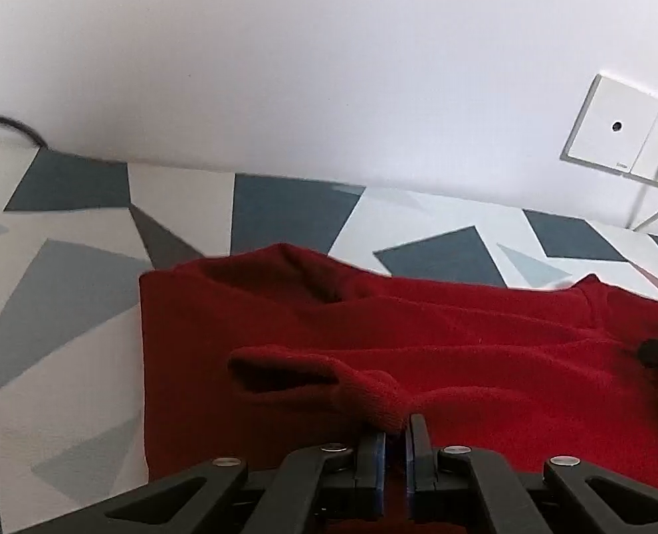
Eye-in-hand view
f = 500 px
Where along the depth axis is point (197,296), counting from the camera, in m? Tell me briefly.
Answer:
Somewhere near 0.26 metres.
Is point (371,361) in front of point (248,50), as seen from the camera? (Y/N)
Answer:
Y
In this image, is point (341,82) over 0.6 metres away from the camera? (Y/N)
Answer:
N
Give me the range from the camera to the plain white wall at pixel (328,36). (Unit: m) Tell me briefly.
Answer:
Close to 0.35 metres.
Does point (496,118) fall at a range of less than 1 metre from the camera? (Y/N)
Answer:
Y
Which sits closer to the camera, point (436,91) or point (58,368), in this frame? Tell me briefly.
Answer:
Point (58,368).
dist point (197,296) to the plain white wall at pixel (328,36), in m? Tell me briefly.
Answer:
My estimate is 0.22 metres.
